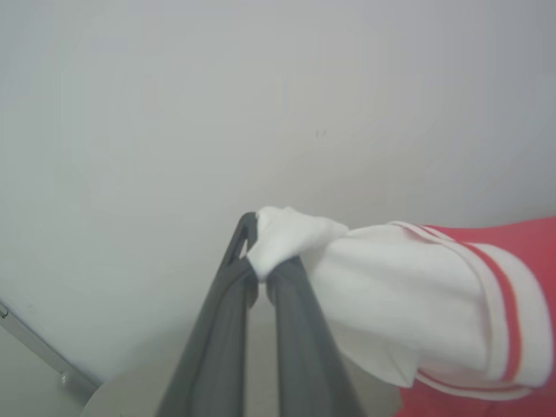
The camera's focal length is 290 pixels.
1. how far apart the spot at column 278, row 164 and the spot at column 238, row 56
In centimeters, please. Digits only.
17.6
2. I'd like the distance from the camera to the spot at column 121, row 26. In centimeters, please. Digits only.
35.3
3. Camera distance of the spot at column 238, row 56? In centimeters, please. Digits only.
39.5
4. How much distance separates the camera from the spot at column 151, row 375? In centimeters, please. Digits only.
45.7
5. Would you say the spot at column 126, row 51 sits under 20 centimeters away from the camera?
No
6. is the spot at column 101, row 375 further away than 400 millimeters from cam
Yes
